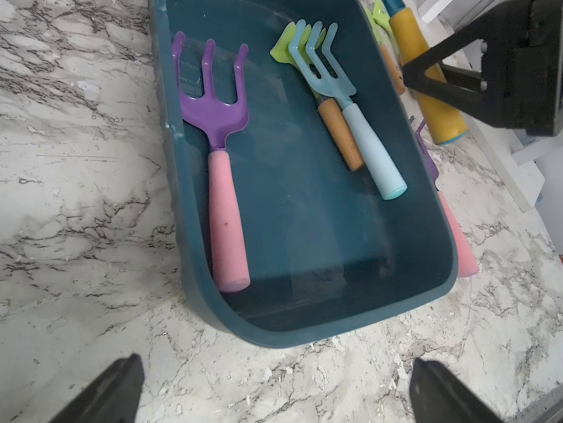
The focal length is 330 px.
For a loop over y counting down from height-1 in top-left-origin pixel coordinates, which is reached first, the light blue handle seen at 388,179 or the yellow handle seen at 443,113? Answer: the light blue handle
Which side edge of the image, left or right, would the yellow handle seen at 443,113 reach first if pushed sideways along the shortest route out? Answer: right
